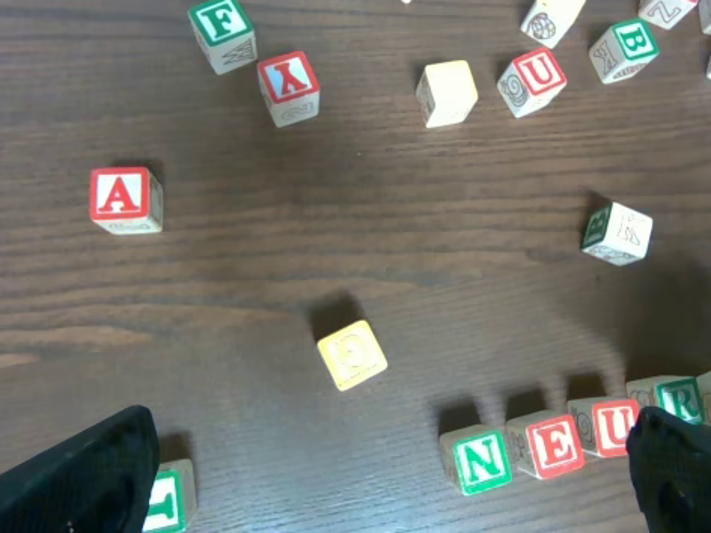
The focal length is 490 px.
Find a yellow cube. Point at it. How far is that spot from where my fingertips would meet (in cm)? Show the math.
Where the fingertips would meet: at (384, 435), depth: about 9.5 cm
Yellow cube: at (350, 354), depth: about 27.0 cm
Ahead = object depth - fingertip depth = 27.0 - 9.5 = 17.5 cm
Right of the fingertips: about -2.0 cm
Down from the fingertips: about 1.7 cm
Total distance = sqrt(ahead^2 + right^2 + down^2) = sqrt(17.5^2 + (-2.0)^2 + 1.7^2) = 17.7 cm
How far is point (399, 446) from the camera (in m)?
0.294
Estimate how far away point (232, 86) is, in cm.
32.2
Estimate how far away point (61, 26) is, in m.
0.311
